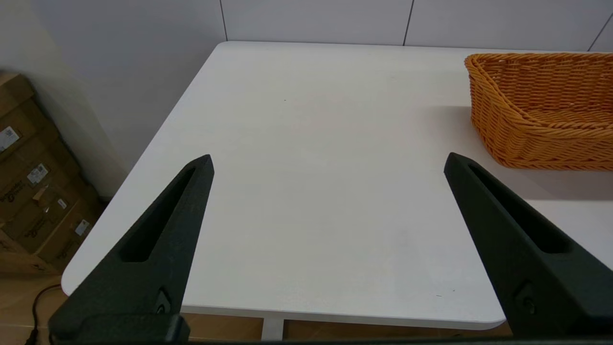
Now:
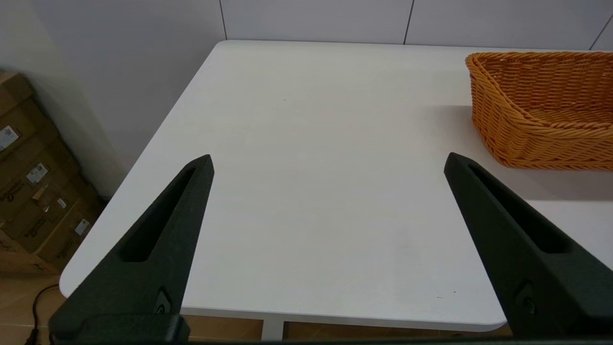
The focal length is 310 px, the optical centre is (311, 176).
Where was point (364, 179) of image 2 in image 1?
[363, 179]
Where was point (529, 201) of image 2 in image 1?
[529, 201]
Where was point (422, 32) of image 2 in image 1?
[422, 34]
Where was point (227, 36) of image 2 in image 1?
[227, 37]
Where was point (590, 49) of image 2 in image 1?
[588, 50]
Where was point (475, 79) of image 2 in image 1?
[474, 80]
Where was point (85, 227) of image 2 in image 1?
[85, 228]
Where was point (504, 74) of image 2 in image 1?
[502, 75]
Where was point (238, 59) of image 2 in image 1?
[239, 60]
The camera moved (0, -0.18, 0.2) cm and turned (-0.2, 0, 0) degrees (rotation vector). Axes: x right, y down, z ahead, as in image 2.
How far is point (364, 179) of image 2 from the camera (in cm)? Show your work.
In image 1: (363, 179)
Lens distortion: small
Corrected for the turn = (363, 179) rotated by (0.2, 0, 0) degrees = (363, 178)
Disparity in x = 363 - 364 = -1 px, too small to triangulate
Estimated depth ≈ 38.7 cm
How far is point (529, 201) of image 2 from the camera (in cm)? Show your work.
In image 1: (529, 201)
Lens distortion: small
Corrected for the turn = (529, 201) rotated by (0.2, 0, 0) degrees = (529, 200)
Disparity in y = 200 - 201 = -1 px, too small to triangulate
Estimated depth ≈ 36.5 cm
